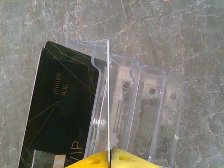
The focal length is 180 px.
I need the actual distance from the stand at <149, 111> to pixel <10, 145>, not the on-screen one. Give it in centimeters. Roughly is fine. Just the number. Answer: 19
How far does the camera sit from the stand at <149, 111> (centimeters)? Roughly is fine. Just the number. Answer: 20
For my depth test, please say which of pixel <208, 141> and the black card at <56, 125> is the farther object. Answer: pixel <208, 141>
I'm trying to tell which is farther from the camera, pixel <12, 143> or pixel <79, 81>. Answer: pixel <12, 143>
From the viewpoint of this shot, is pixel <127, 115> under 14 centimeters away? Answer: No.
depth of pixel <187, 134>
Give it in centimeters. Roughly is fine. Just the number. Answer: 19
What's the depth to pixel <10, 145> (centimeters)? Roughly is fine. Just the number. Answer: 23
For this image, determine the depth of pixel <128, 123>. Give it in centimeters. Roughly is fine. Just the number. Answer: 20
